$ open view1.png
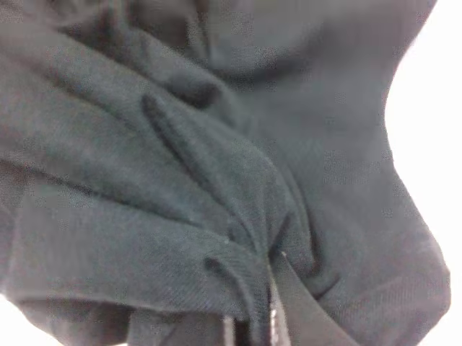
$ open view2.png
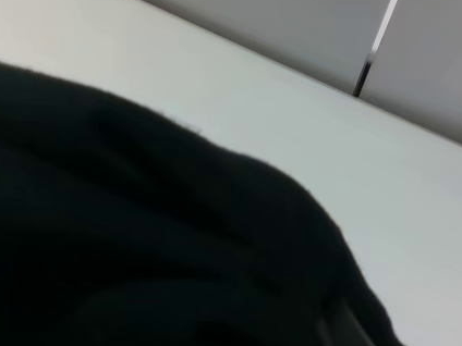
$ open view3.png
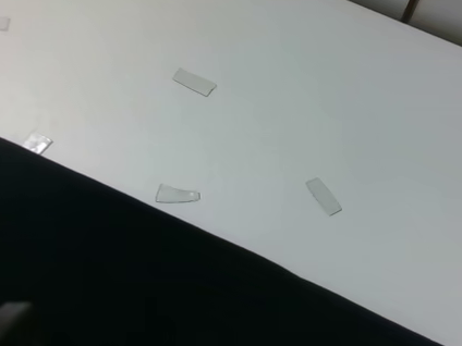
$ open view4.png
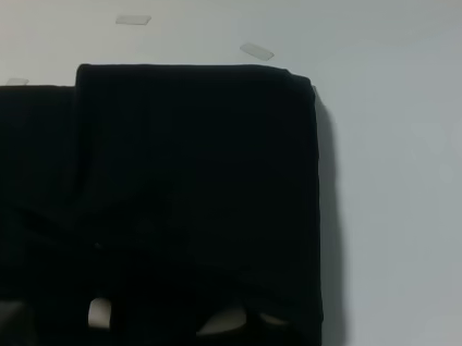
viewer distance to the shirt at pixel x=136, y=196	43.5 cm
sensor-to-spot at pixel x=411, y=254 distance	43.3 cm
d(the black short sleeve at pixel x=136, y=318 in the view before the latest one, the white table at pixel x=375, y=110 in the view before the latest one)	23.2 cm
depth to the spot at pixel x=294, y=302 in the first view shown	9.4 cm
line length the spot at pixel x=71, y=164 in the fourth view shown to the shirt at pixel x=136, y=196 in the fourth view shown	6.0 cm
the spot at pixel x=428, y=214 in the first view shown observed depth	26.8 cm
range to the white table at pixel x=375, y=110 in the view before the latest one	50.1 cm
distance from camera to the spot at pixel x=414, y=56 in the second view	61.8 cm
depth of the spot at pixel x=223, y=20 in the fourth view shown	61.4 cm
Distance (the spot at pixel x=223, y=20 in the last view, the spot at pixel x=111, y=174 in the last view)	22.8 cm
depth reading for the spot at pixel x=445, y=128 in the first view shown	26.9 cm
